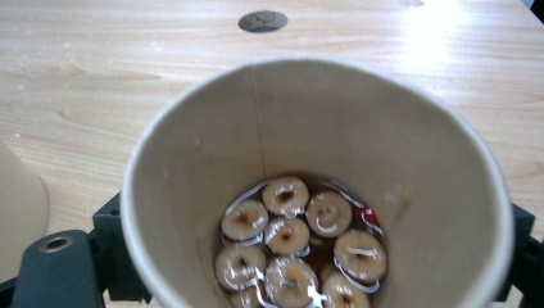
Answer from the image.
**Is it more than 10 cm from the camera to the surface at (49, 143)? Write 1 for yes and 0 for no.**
1

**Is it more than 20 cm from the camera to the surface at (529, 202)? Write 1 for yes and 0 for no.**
0

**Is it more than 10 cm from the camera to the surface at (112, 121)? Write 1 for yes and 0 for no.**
1

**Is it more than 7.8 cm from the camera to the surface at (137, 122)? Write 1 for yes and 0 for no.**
1

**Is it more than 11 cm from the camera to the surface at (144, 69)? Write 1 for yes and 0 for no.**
1

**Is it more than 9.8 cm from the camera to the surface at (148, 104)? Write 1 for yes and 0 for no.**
1

